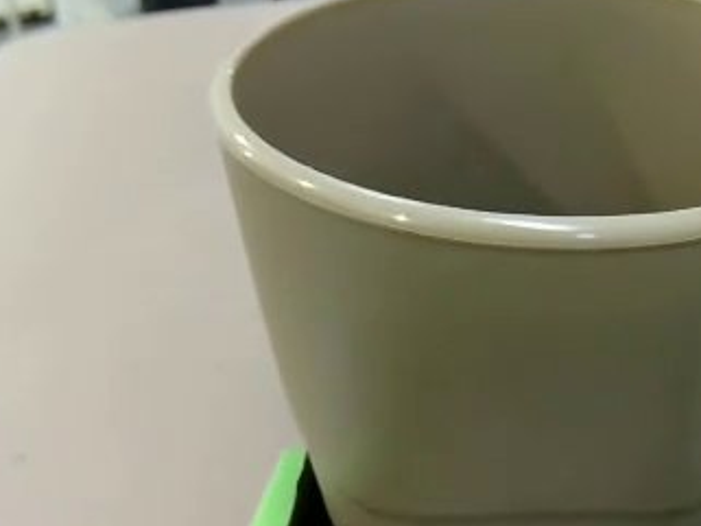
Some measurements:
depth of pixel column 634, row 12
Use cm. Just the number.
11.2
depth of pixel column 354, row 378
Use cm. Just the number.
8.2
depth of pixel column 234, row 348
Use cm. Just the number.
30.5
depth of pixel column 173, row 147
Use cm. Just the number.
45.2
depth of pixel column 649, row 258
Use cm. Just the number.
6.2
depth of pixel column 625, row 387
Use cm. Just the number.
7.1
